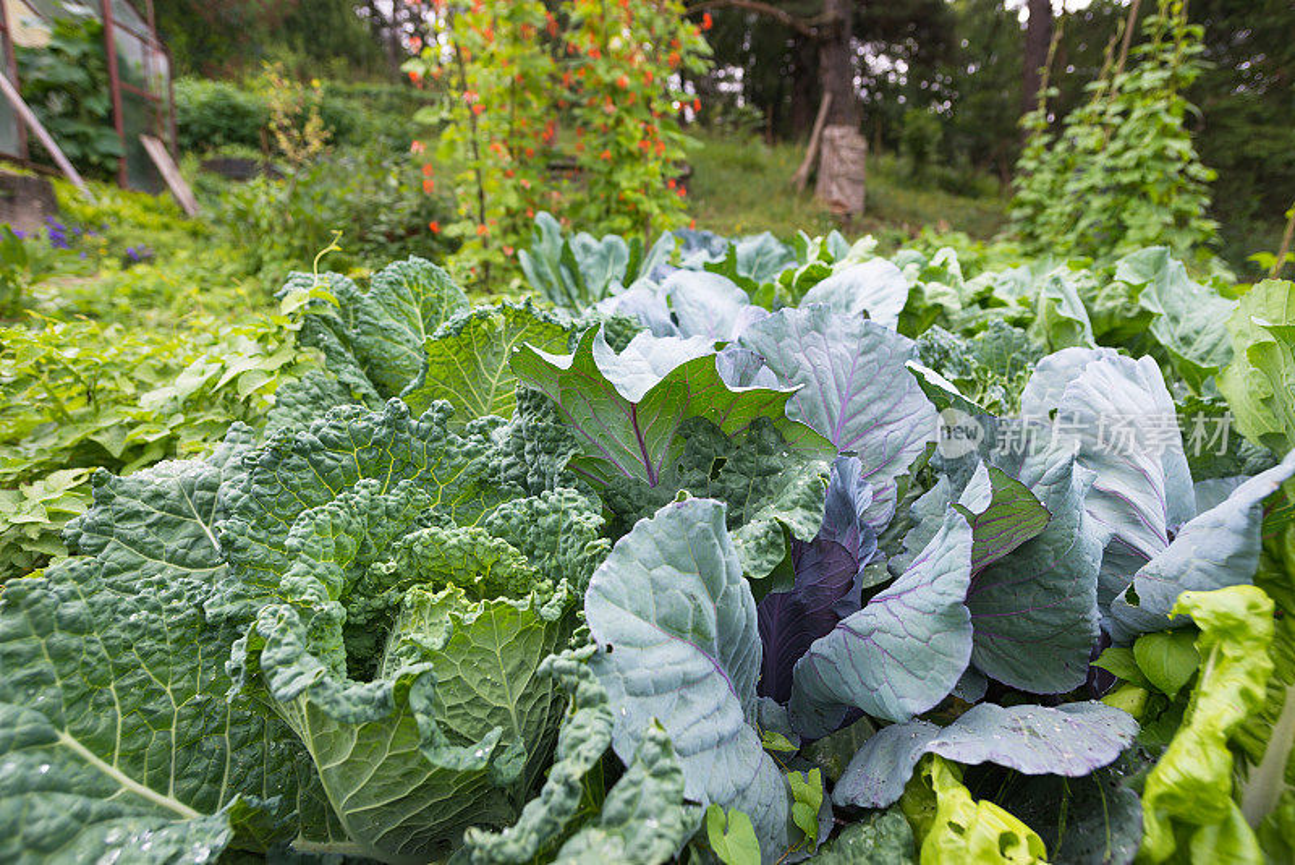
Work out how far the wooden plank located at (813, 144) is from the camera's viewpoint. No need to be exact. Don't use digits. Four hundred eighty-two centimetres.
How long would a straight line from the wooden plank located at (813, 144) to point (335, 334) be? No need to be exact. Don't use digits. Four hundred twenty centimetres.
What is the direct line distance between point (690, 477) and point (701, 694)? No need to be exact. Don't use digits. Thirty centimetres.
I'm checking: point (335, 334) further than 200 centimetres from the camera? No.
How far does point (690, 477) lie from the point of view of this shot? No need to be exact. Don't use digits. One hundred twelve centimetres.
